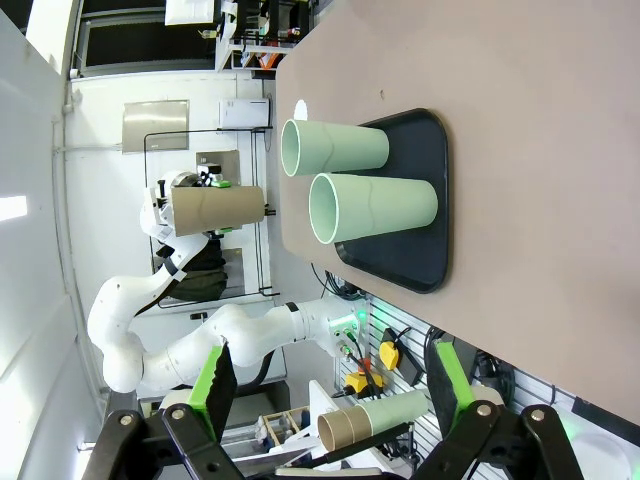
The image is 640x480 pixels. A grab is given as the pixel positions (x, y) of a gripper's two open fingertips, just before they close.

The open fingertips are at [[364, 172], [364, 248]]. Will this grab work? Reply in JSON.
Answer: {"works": false, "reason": "slips"}

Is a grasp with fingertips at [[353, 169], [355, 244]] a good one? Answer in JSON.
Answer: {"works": true}

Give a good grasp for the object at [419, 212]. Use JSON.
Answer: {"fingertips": [[347, 169], [351, 243]]}

